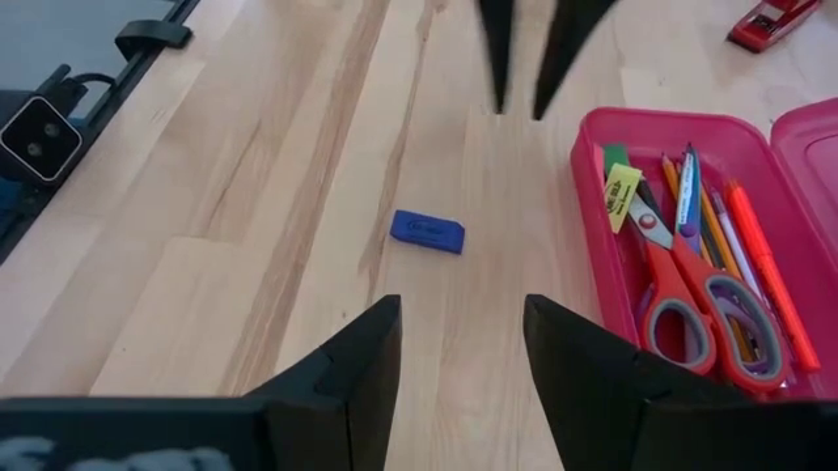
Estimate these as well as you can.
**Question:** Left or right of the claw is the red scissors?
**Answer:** right

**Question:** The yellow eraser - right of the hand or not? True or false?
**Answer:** true

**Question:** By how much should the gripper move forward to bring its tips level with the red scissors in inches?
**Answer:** 5.2 in

